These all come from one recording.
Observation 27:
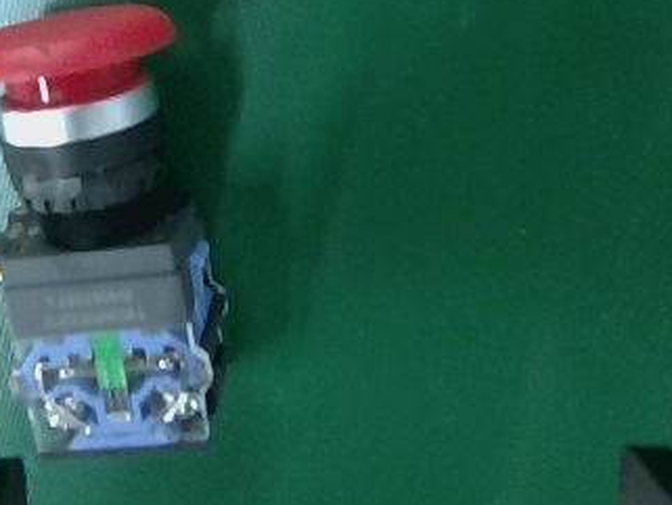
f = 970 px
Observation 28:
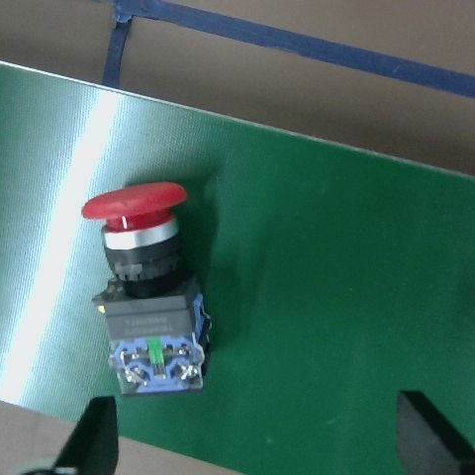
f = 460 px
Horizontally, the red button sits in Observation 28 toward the left.
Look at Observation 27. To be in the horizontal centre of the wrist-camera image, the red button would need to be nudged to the right.
